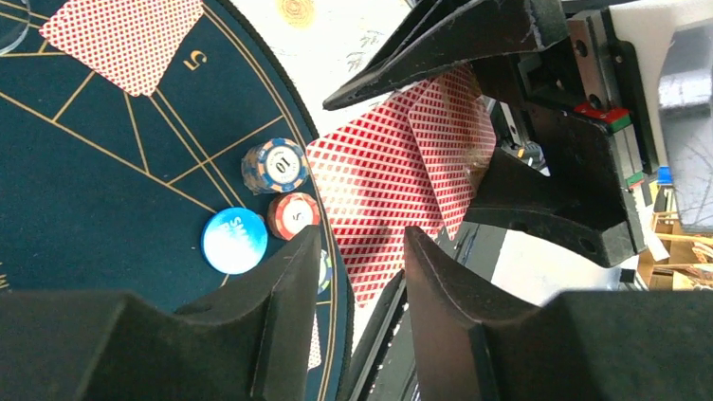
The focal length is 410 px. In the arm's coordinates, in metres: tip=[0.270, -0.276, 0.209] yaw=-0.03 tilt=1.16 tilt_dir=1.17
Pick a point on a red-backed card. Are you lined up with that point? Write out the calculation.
Red-backed card: pixel (126, 19)
Spot straight below the gripper: (363, 229)
Error right in the image ≈ -0.059 m
Error up in the image ≈ 0.143 m
Image right, in the arm's axes = (cos(yaw), sin(yaw)) = (cos(-0.03), sin(-0.03)) = (1.000, -0.030)
Image up, in the arm's axes = (-sin(yaw), cos(yaw)) = (0.030, 1.000)
Move = error right * image right + error up * image up = -0.059 * (1.000, -0.030) + 0.143 * (0.030, 1.000) = (-0.055, 0.145) m
New position = tip + move = (0.270, -0.276) + (-0.055, 0.145) = (0.215, -0.131) m
Distance to move = sqrt((-0.055)^2 + 0.145^2) = 0.155 m
Lined up (within 0.02 m)? 0.155 >= 0.02, so no
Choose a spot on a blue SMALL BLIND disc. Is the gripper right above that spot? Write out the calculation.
Blue SMALL BLIND disc: pixel (235, 232)
Spot straight below the gripper: (363, 229)
Error right in the image ≈ 0.025 m (measured parallel to the ground, though from here the point appears left of the landing spot)
Error up in the image ≈ 0.000 m
Image right, in the arm's axes = (cos(yaw), sin(yaw)) = (cos(-0.03), sin(-0.03)) = (1.000, -0.030)
Image up, in the arm's axes = (-sin(yaw), cos(yaw)) = (0.030, 1.000)
Move = error right * image right + error up * image up = 0.025 * (1.000, -0.030) + 0.000 * (0.030, 1.000) = (0.025, -0.001) m
New position = tip + move = (0.270, -0.276) + (0.025, -0.001) = (0.295, -0.277) m
Distance to move = sqrt(0.025^2 + (-0.001)^2) = 0.025 m
Lined up (within 0.02 m)? 0.025 >= 0.02, so no
